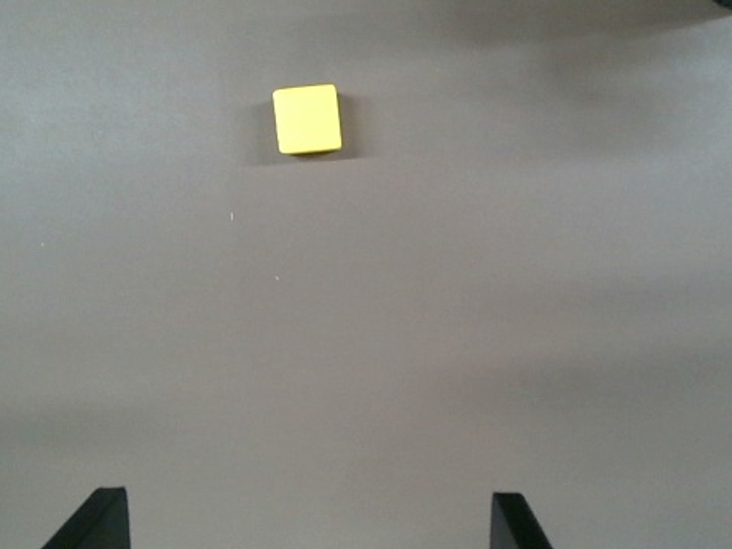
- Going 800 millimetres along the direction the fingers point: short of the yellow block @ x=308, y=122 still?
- Nope
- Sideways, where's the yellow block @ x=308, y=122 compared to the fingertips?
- Left by 24 millimetres
